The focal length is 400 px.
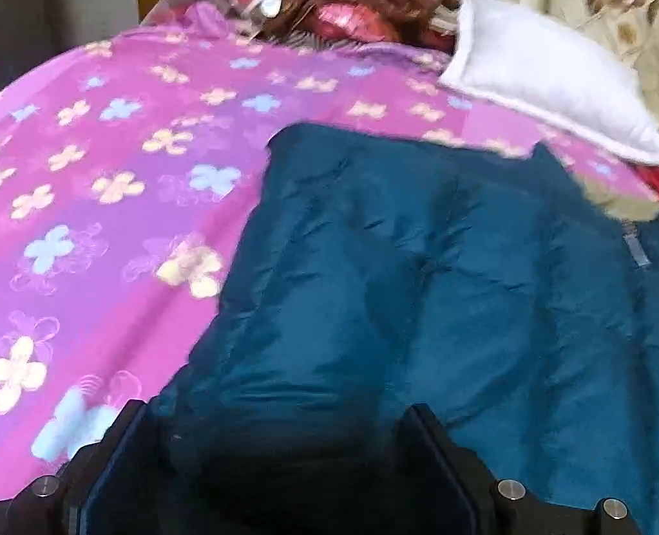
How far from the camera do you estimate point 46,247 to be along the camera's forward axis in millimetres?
203

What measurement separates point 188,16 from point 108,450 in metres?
0.756

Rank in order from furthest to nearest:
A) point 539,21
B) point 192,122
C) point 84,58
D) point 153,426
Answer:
point 539,21 > point 84,58 > point 192,122 > point 153,426

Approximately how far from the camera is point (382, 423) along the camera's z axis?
12.1 centimetres

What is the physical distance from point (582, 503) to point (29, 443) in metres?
0.221

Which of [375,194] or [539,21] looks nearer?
[375,194]

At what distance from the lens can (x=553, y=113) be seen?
477 mm

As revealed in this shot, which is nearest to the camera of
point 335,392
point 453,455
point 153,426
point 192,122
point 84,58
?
point 453,455

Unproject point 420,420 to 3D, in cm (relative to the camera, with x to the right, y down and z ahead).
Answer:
(2.6, 4.1, 10.1)

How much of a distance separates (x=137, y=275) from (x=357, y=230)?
0.118 metres

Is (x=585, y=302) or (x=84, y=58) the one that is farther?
(x=84, y=58)

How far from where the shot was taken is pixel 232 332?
5.40 inches

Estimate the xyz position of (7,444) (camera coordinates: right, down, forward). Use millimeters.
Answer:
(-138, 74, 116)

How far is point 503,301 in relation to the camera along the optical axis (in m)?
0.163

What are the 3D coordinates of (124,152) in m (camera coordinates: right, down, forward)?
(-0.164, -0.099, 0.287)

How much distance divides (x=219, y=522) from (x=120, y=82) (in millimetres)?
464

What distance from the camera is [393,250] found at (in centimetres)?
17.0

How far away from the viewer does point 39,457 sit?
0.113 m

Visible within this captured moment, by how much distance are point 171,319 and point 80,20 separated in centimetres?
150.4

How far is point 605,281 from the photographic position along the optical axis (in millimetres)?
178

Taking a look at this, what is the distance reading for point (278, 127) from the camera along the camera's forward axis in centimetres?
33.2

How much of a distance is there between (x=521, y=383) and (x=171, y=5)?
0.859 metres

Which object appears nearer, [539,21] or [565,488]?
[565,488]
